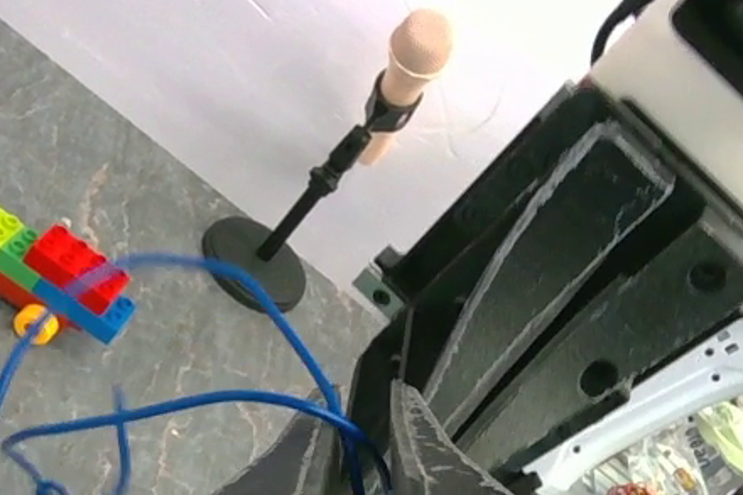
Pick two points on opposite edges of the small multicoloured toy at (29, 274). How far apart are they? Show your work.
Real size ≈ 7.1 cm
Edge pixels: (10, 305), (63, 224)
Apparent size = √((63 - 10)² + (305 - 224)²) = 97 px
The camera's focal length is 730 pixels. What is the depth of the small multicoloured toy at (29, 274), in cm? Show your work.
Depth = focal length × real size / apparent size = 730 × 7.1 / 97 = 53.4 cm
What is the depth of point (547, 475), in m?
0.525
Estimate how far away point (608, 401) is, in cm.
19.6
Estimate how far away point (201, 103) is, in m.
0.786
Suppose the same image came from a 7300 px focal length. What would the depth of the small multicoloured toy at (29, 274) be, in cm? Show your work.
Depth = focal length × real size / apparent size = 7300 × 7.1 / 97 = 534.3 cm
